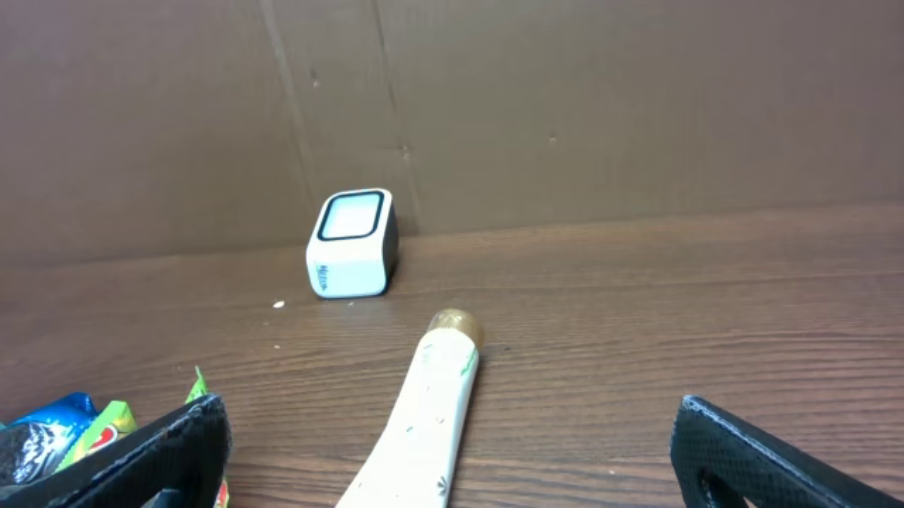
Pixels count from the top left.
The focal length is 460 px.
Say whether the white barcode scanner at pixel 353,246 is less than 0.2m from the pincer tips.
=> No
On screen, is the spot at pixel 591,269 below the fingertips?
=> No
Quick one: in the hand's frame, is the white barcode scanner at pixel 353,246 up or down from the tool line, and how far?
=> Down by 0.131m
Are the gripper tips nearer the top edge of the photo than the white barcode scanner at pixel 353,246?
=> No
